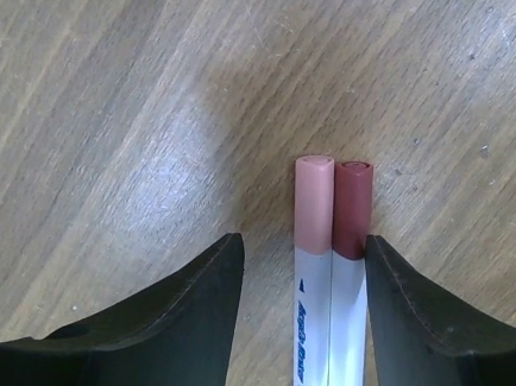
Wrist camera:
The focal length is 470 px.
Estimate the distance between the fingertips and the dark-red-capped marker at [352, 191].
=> 0.9 inches
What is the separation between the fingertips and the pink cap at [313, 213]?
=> 0.4 inches
